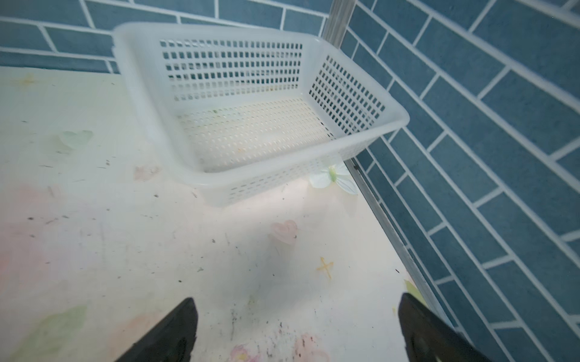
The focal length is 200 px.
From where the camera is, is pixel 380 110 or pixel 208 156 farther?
pixel 380 110

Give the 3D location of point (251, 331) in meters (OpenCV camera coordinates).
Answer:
(-0.042, 0.135, 0.204)

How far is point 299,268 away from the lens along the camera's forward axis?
0.828 feet

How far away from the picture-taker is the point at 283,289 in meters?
0.234

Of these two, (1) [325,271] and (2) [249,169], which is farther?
(1) [325,271]

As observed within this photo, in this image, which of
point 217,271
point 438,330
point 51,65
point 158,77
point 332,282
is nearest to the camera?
point 438,330

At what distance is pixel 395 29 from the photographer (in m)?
0.352

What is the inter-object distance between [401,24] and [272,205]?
35.6 cm

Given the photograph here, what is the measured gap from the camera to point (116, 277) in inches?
7.88

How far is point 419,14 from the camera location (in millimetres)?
317

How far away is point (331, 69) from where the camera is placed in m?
0.411

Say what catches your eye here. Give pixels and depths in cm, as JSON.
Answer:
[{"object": "white basket", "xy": [232, 59], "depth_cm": 34.5}]

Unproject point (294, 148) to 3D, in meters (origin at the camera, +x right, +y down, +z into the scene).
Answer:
(0.002, -0.066, 0.370)

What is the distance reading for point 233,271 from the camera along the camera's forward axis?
23.0cm

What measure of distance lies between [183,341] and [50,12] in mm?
489

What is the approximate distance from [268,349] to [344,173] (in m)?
0.269

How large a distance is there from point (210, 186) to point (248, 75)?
28.5 centimetres

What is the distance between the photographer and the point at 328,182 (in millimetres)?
347
